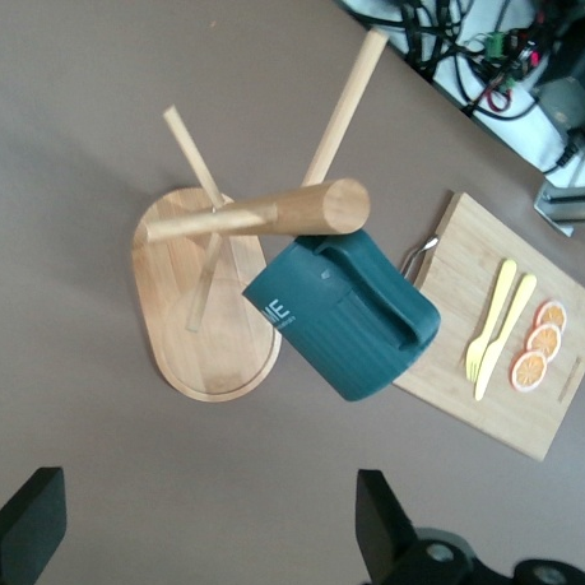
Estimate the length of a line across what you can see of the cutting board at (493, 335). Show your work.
Actual span: about 23.8 cm
Opposite edges: (454, 416), (536, 251)
Apparent span = sqrt((536 - 454)^2 + (416 - 251)^2) = 184 px
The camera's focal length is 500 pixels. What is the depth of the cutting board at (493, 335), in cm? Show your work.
Depth = focal length * actual span / apparent span = 500 * 23.8 / 184 = 64.7 cm
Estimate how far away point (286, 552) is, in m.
0.582
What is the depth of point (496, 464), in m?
0.684
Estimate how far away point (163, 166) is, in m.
0.476
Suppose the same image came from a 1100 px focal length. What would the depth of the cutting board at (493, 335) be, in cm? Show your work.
Depth = focal length * actual span / apparent span = 1100 * 23.8 / 184 = 142.3 cm
